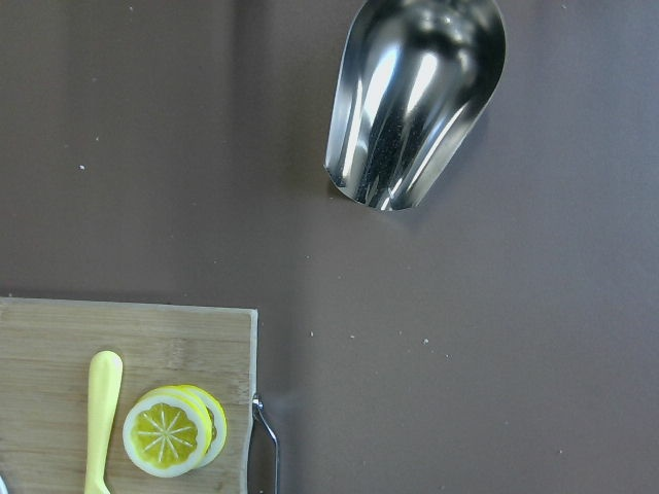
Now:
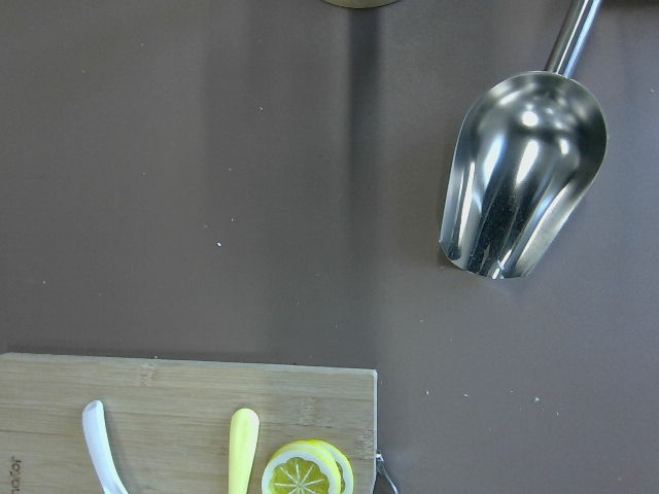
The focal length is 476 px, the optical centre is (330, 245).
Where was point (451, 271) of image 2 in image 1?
[342, 202]
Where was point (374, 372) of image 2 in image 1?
[253, 311]
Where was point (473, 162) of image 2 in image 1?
[362, 78]
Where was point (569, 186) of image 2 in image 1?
[466, 106]
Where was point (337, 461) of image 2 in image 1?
[208, 407]
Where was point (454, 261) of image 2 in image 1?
[343, 191]
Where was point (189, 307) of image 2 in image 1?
[48, 238]
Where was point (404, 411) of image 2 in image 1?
[286, 354]
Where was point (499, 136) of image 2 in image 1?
[394, 49]
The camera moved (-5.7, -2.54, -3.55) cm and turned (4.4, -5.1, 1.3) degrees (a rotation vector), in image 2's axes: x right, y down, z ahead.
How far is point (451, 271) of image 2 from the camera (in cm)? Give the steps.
Same point in image 1: (342, 202)
Lens distortion: small
Corrected for the turn = (342, 202) rotated by (-4.4, 5.1, -1.3) degrees = (384, 238)
Parallax in x = 384 - 451 = -67 px
Pixels from centre = 384 - 330 = 54 px
Depth = (focal length * move right - pixels from centre * move ahead) / parallax = (476 * (-5.7) - 54 * (-3.55)) / (-67) = (-2713.2 - (-191.7)) / (-67) = -2521.5 / (-67) = 37.6 cm
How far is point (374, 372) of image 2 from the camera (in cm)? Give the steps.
Same point in image 1: (253, 311)
Lens distortion: small
Corrected for the turn = (253, 311) rotated by (-4.4, 5.1, -1.3) degrees = (297, 349)
Parallax in x = 297 - 374 = -77 px
Pixels from centre = 297 - 330 = -33 px
Depth = (focal length * move right - pixels from centre * move ahead) / parallax = (476 * (-5.7) - (-33) * (-3.55)) / (-77) = (-2713.2 - 117.15) / (-77) = -2830.35 / (-77) = 36.8 cm
